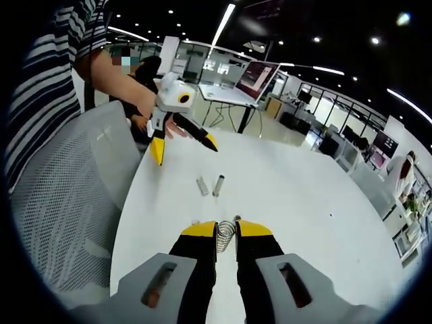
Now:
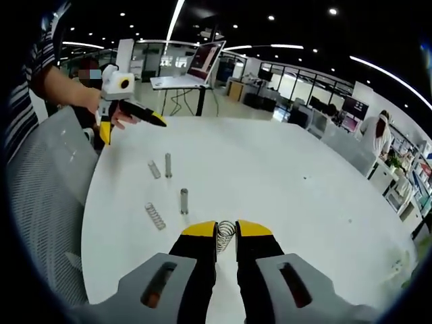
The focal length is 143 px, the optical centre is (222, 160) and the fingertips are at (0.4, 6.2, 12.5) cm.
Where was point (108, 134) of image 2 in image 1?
[161, 153]
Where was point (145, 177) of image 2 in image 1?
[192, 192]
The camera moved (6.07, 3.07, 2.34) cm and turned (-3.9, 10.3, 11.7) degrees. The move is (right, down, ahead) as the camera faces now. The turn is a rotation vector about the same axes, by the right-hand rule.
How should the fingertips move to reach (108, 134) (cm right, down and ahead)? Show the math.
Match in image 1: (161, 153)
Lens distortion: too large to triangulate
Estimated depth ≈ 18.3 cm
Right of the camera ≈ -19.3 cm
Down from the camera ≈ -4.3 cm
Offset = (right, down, depth) - fingertips = (-19.3, -4.3, 18.3) - (0.4, 6.2, 12.5) = (-19.7, -10.5, 5.8) cm
Between the fingers? no
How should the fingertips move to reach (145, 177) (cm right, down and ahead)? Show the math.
Match in image 1: (192, 192)
Lens distortion: too large to triangulate
Estimated depth ≈ 28.3 cm
Right of the camera ≈ -17.0 cm
Down from the camera ≈ 4.0 cm
Offset = (right, down, depth) - fingertips = (-17.0, 4.0, 28.3) - (0.4, 6.2, 12.5) = (-17.4, -2.2, 15.8) cm
Between the fingers? no
